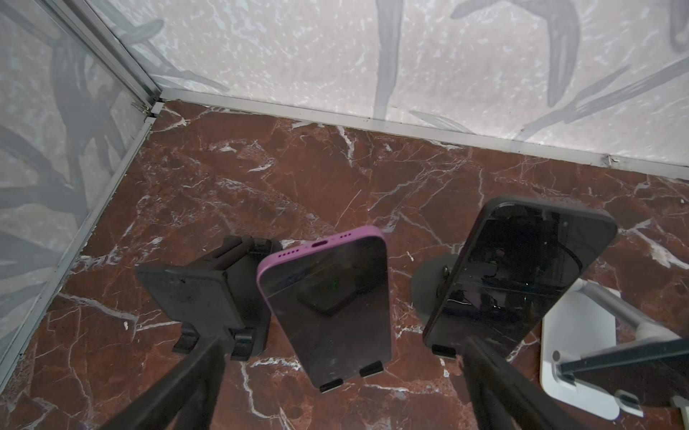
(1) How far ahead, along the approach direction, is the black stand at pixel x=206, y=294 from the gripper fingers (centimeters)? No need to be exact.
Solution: approx. 7 centimetres
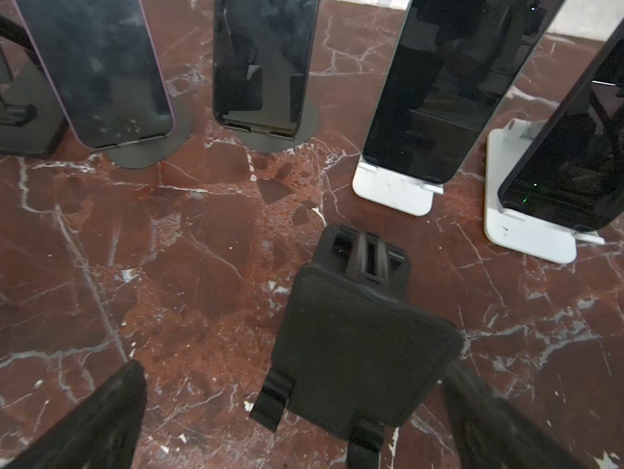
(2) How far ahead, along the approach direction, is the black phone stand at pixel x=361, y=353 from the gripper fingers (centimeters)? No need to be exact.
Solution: approx. 2 centimetres
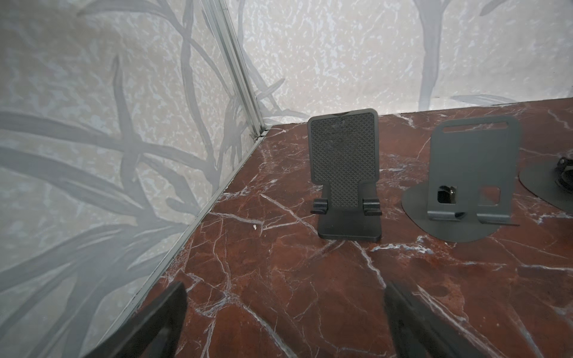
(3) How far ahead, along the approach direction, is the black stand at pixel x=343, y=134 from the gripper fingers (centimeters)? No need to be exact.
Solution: approx. 14 centimetres
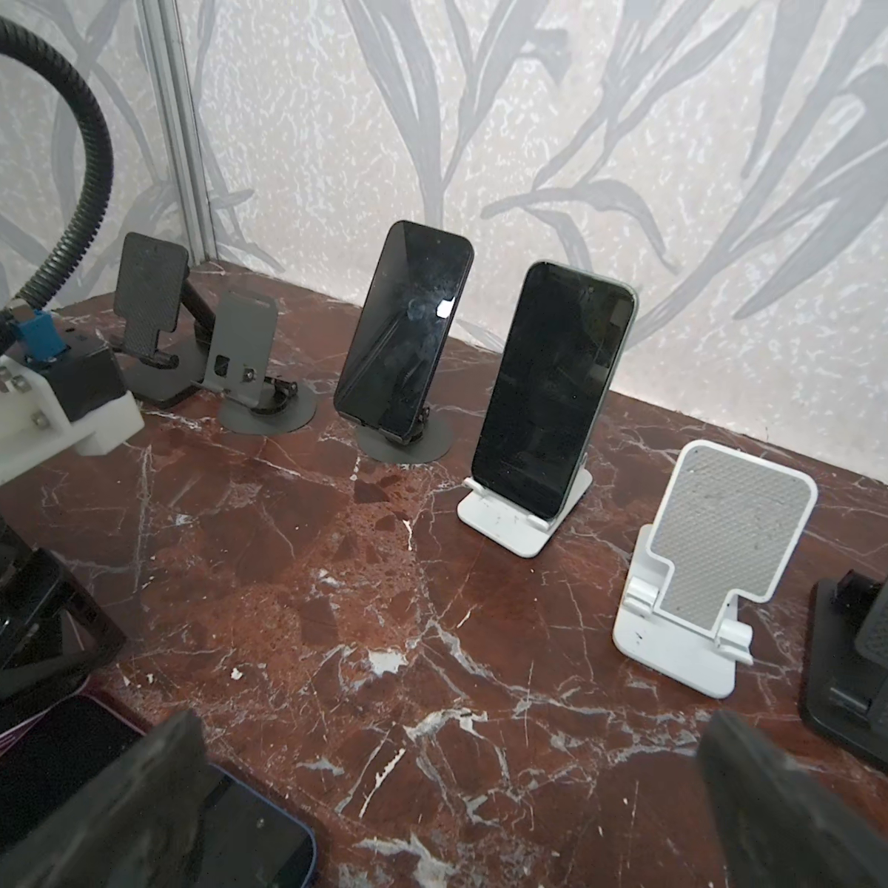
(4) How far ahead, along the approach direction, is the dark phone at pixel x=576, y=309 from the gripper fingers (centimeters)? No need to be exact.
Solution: approx. 24 centimetres
